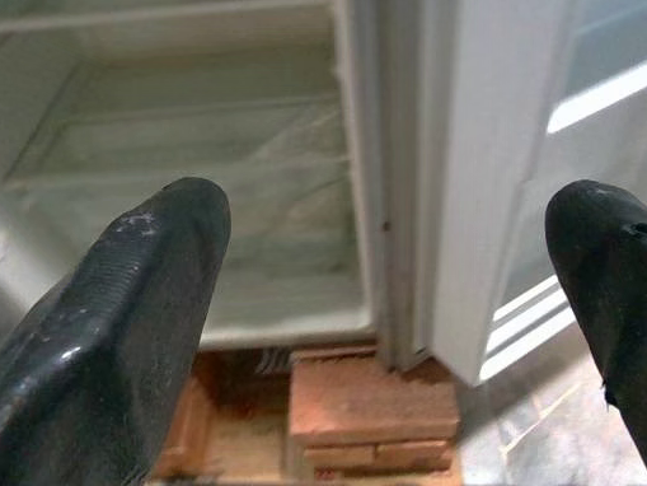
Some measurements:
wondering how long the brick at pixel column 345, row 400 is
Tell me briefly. close to 20.7 cm
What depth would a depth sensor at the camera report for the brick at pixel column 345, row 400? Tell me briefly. I'd say 64.4 cm.
